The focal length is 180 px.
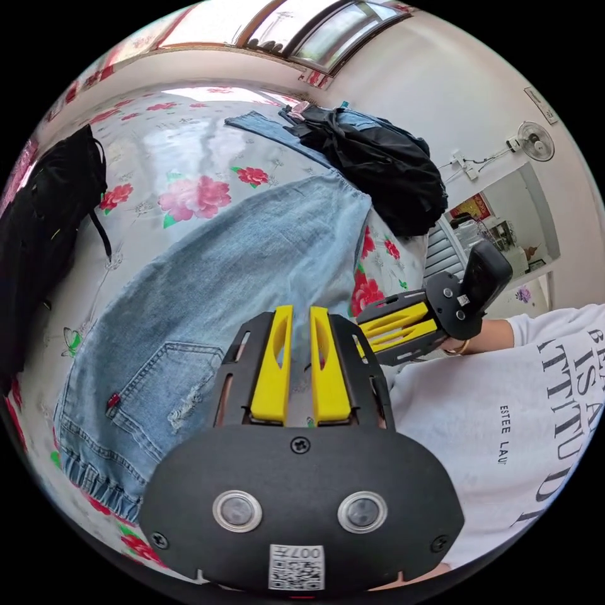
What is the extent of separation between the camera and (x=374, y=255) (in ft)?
1.530

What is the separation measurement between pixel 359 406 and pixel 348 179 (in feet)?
2.351

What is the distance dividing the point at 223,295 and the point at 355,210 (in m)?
0.433

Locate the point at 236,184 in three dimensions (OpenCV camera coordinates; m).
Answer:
(-0.141, -0.253, 0.297)

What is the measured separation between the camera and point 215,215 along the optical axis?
0.255m

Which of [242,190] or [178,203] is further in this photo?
[242,190]

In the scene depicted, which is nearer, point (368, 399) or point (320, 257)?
point (368, 399)

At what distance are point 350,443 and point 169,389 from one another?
21.7cm

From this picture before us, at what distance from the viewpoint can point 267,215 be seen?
308mm

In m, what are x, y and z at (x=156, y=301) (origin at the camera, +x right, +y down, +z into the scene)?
(-0.187, -0.008, 0.178)

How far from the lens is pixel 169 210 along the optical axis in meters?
0.216

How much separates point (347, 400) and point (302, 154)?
69.0 centimetres

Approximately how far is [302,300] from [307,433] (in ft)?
0.780

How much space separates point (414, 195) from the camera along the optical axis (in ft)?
1.598

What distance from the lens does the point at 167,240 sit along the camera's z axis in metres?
0.204

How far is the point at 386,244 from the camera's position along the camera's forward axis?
1.700 feet

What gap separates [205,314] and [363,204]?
0.544 m

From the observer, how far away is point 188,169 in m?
0.254

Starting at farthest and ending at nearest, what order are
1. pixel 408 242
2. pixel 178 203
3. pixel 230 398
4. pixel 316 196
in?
pixel 408 242, pixel 316 196, pixel 178 203, pixel 230 398

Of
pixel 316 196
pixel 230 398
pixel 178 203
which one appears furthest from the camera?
pixel 316 196

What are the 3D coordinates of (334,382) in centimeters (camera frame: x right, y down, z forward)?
(1.3, 3.3, 7.4)

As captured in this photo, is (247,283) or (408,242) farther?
(408,242)

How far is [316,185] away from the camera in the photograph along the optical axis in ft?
1.386
